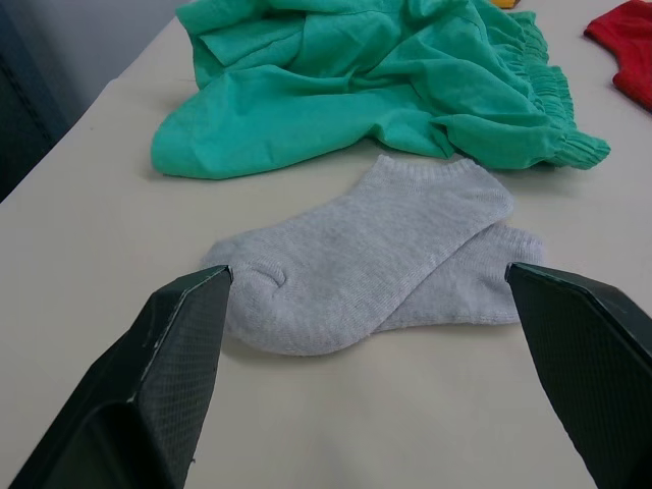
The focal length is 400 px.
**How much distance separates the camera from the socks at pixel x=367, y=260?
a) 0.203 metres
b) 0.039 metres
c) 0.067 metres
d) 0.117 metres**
a) 0.203 metres

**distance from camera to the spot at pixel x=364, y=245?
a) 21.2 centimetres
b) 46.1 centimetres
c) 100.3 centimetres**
a) 21.2 centimetres

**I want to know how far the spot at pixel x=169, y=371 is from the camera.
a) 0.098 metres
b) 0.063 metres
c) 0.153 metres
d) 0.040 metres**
b) 0.063 metres

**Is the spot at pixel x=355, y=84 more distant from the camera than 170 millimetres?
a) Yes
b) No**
a) Yes

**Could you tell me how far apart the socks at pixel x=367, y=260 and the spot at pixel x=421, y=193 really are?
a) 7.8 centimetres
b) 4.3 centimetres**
a) 7.8 centimetres

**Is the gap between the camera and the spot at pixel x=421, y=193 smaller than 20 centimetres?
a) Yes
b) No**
b) No

